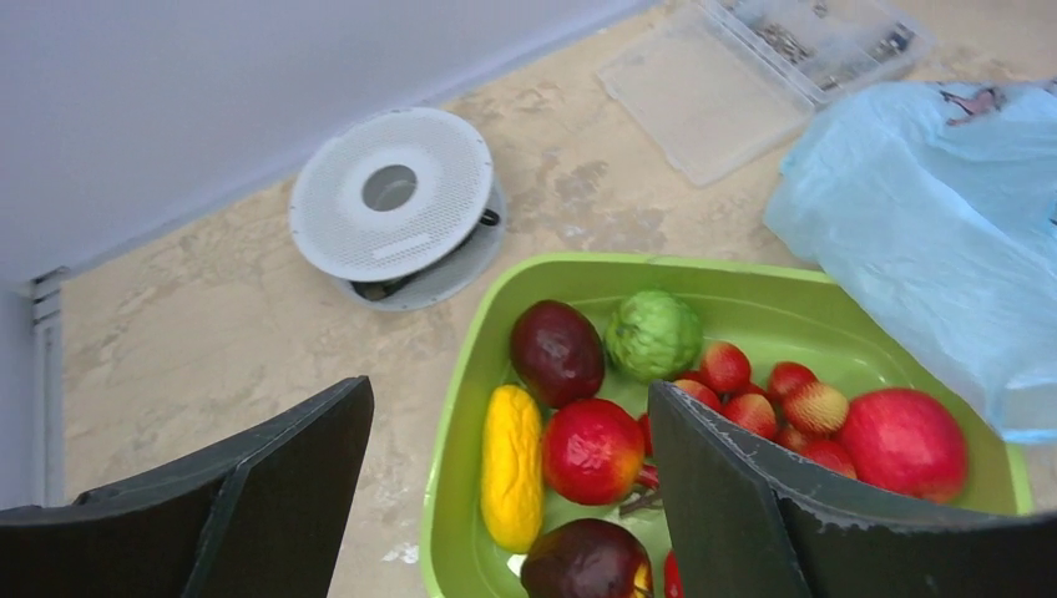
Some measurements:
range the red ball located at (904, 442) to the dark purple-brown fruit located at (557, 351) ... 23.1 centimetres
breadth of the dark purple-brown fruit ... 6.9 centimetres
the lumpy green ball located at (652, 334) span across ... 7.4 centimetres
the lumpy green ball located at (652, 334) camera depth ... 39.1 centimetres
